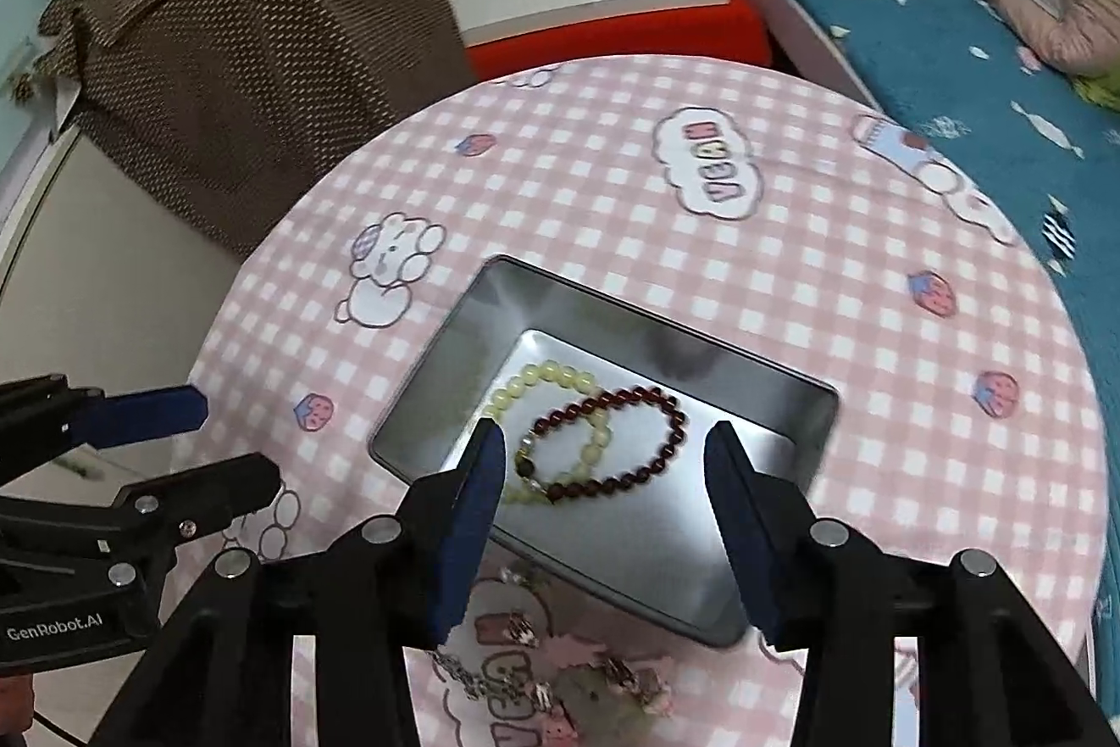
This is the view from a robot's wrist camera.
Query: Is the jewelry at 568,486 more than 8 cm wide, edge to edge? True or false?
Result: false
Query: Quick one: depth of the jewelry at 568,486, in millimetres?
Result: ~215 mm
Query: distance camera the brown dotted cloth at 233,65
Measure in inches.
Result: ~19.6 in
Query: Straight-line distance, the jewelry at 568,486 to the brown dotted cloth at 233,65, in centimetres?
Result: ~65.9 cm
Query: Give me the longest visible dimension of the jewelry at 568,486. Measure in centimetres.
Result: ~7.6 cm
